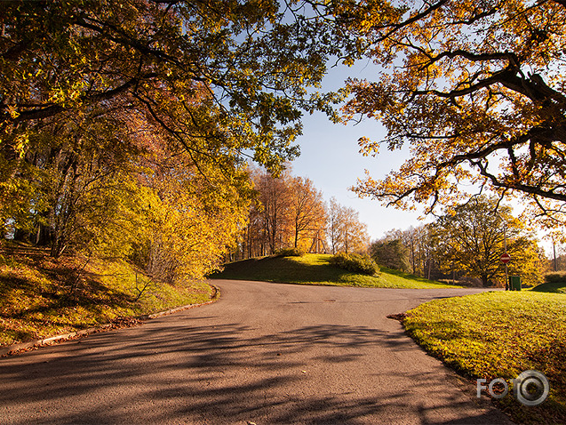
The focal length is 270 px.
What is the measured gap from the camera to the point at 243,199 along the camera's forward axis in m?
7.89

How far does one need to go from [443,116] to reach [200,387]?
7768 mm

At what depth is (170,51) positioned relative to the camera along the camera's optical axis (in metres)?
5.14

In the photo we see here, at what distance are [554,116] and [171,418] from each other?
309 inches

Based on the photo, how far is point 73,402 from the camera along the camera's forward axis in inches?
128

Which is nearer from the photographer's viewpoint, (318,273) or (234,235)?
(234,235)

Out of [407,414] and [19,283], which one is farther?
[19,283]

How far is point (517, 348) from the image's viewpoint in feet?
17.6

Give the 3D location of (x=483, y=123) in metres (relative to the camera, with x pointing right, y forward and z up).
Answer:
(4.61, 6.14, 2.05)

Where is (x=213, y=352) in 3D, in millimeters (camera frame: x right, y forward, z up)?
(-1277, 5017, -2590)

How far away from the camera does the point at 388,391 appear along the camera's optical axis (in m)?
3.73

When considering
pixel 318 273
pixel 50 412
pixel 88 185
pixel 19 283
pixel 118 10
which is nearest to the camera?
pixel 50 412

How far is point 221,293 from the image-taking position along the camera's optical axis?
14530 millimetres

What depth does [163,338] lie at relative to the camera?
5907 mm

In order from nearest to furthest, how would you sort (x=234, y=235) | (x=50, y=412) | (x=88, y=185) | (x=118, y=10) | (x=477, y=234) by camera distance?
(x=50, y=412) → (x=118, y=10) → (x=88, y=185) → (x=234, y=235) → (x=477, y=234)

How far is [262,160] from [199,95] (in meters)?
3.15

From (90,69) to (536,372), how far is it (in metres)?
10.2

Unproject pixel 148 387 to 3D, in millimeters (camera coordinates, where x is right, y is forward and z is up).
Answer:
(-1786, 3632, -2331)

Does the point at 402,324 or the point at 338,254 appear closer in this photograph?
the point at 402,324

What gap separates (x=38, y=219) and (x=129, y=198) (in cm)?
204

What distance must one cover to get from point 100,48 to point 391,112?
6874 mm

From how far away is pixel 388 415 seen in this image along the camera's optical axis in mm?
3138

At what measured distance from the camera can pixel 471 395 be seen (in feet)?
12.3
